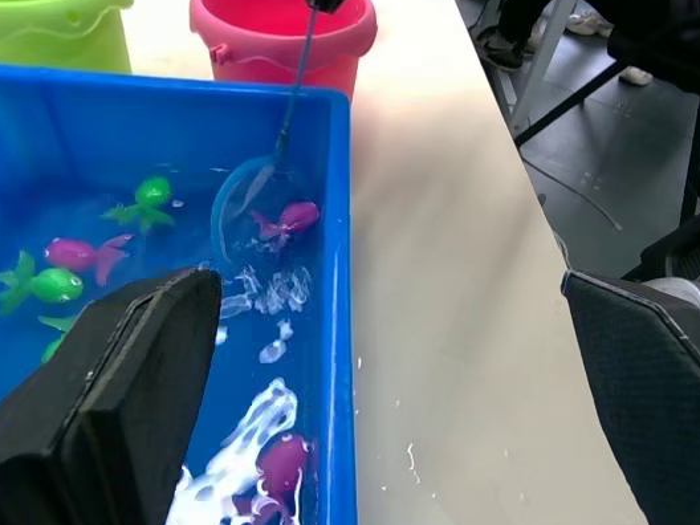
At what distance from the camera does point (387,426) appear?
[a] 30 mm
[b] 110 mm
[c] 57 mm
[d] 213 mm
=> d
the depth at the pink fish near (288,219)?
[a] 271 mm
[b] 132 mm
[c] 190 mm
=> a
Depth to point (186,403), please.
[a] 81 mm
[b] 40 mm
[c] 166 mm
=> a
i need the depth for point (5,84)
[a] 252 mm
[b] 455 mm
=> a
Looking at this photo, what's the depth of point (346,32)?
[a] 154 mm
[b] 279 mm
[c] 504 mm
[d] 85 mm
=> b
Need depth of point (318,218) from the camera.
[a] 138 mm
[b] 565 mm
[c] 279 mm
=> c
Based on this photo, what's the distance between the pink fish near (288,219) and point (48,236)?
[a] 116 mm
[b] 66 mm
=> a
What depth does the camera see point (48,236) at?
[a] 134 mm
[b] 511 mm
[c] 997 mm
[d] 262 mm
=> d
